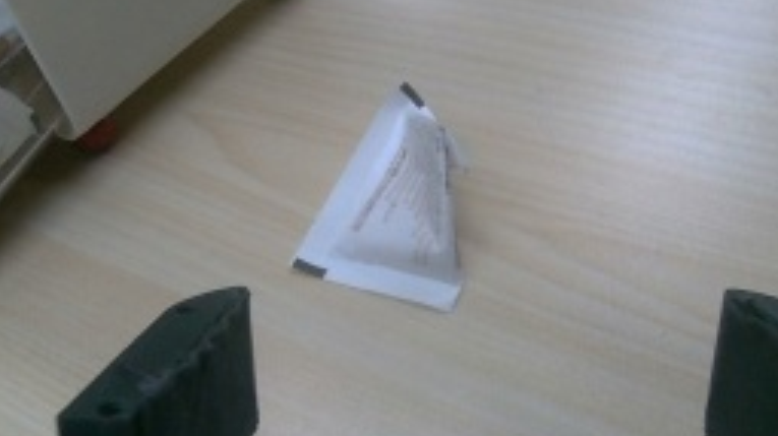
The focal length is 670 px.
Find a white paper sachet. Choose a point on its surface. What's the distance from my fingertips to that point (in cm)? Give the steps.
Where the fingertips would meet: at (472, 319), depth ≈ 11.2 cm
White paper sachet: at (379, 245), depth ≈ 18.7 cm
Ahead = object depth - fingertip depth = 18.7 - 11.2 = 7.5 cm
Right of the fingertips ≈ -2.0 cm
Down from the fingertips ≈ -1.6 cm
Total distance = √(ahead² + right² + down²) = √(7.5² + (-2.0)² + (-1.6)²) = 7.9 cm
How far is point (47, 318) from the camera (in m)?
0.19
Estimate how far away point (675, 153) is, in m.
0.21
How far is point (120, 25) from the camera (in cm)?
21.3
